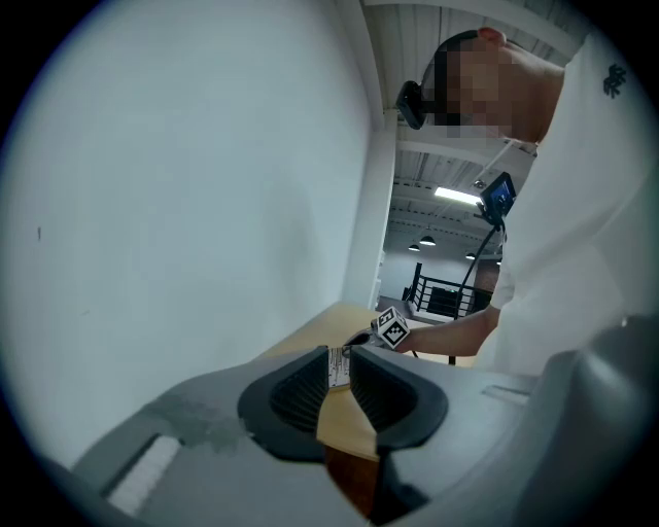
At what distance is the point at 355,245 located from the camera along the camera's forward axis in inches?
54.51

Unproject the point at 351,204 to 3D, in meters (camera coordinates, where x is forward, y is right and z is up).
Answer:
(1.130, 0.155, 0.472)

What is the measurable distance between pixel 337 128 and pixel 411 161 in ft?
6.700

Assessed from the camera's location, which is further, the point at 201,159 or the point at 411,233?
the point at 411,233

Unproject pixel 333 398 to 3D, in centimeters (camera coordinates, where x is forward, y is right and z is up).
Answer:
(36.3, 0.5, -37.6)

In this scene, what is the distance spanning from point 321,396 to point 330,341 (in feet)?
2.044

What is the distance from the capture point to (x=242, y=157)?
29.8 cm

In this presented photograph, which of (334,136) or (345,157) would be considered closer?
(334,136)

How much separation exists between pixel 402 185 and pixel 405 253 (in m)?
1.561

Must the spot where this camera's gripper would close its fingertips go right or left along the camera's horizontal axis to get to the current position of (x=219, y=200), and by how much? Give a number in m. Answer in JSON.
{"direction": "left", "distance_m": 0.250}

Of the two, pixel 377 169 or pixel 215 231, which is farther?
pixel 377 169

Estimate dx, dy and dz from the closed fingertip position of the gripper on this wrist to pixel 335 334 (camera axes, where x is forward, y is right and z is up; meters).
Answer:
(0.627, 0.011, -0.284)

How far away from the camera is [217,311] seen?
0.331 m

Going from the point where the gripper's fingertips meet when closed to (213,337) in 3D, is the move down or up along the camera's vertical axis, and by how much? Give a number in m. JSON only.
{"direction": "down", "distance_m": 0.129}

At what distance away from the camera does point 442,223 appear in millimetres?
3153

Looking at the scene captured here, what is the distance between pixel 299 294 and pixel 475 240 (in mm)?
4696

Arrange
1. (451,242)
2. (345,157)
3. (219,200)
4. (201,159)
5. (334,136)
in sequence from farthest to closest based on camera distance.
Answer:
(451,242)
(345,157)
(334,136)
(219,200)
(201,159)

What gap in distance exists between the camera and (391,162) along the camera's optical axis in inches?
51.04

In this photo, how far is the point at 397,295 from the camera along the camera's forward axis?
3.549 meters

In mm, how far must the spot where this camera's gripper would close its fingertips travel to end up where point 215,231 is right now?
345

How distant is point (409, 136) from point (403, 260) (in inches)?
105.56

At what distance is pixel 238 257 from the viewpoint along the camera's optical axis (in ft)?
1.200

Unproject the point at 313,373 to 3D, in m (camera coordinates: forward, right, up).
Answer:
(0.082, -0.011, -0.064)

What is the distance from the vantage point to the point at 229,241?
0.331 meters

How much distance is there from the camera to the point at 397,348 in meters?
0.402

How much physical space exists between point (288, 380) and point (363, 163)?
62.09 inches

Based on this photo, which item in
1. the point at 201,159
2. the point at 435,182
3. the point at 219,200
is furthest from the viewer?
the point at 435,182
